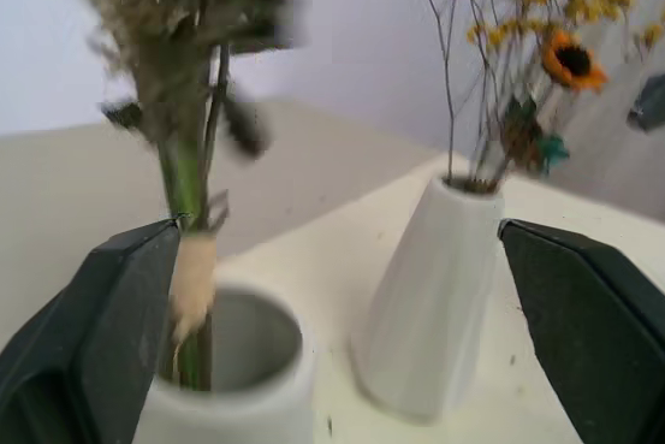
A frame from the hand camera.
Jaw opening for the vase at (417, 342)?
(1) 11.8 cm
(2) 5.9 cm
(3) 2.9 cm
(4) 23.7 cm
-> 2
